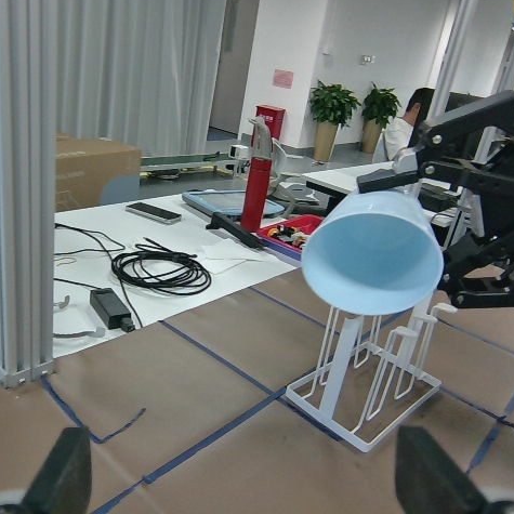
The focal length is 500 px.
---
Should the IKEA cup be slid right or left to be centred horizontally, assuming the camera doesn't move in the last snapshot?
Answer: left
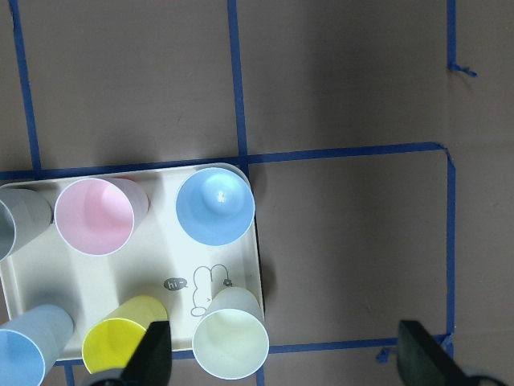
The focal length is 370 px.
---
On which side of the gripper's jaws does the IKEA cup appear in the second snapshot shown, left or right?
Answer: left
